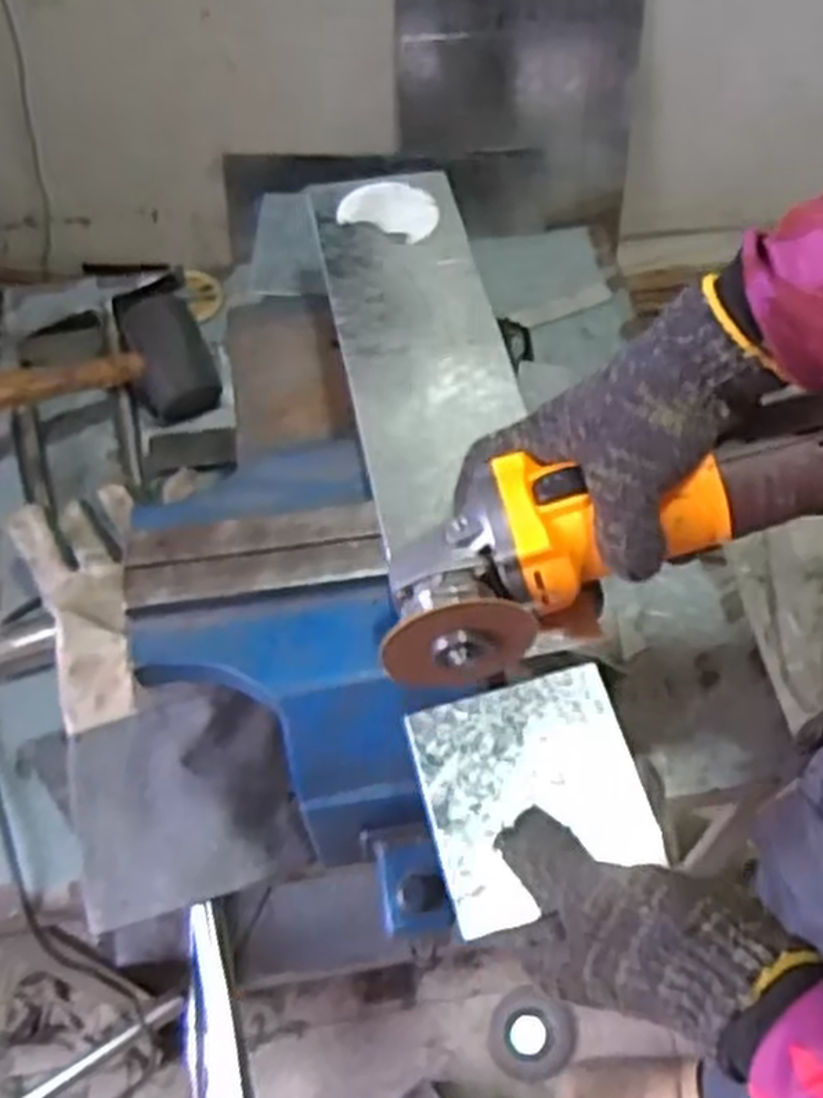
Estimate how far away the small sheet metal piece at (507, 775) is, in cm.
49.7
